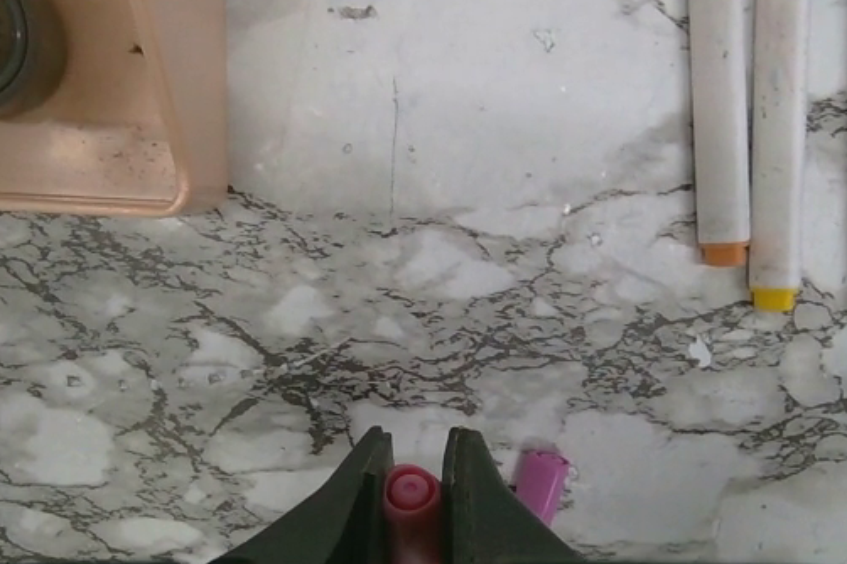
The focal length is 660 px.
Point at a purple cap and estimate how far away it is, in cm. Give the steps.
Location: (539, 482)
Edges: (519, 479), (561, 491)
Apparent span = √((561 − 519)² + (491 − 479)²) = 44 px
Actual span ≈ 1.2 cm
Distance from the camera = focal length × actual span ÷ apparent span = 660 × 1.2 ÷ 44 = 18.0 cm
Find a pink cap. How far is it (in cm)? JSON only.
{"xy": [407, 536], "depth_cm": 11.8}
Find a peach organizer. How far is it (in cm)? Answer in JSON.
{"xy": [78, 152], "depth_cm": 15.0}
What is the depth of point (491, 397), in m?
0.182
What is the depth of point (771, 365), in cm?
19.3
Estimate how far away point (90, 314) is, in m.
0.161
